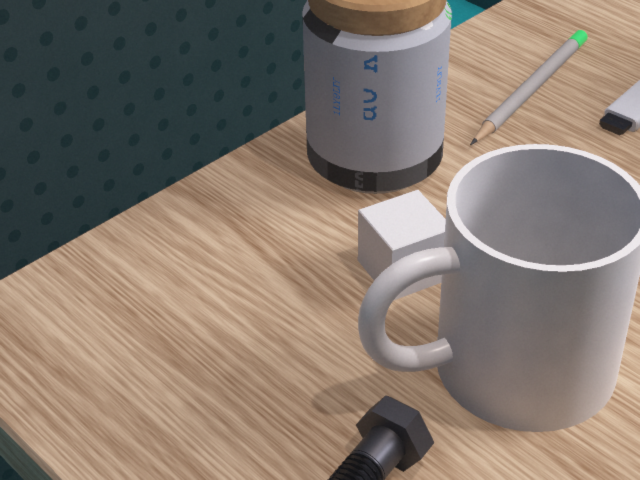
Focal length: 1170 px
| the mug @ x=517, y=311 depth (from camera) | 41 centimetres |
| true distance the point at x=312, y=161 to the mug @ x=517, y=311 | 18 centimetres |
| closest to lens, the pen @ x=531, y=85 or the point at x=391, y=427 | The point at x=391, y=427 |
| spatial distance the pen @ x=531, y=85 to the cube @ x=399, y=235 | 17 centimetres |
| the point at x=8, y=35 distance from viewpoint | 74 centimetres |
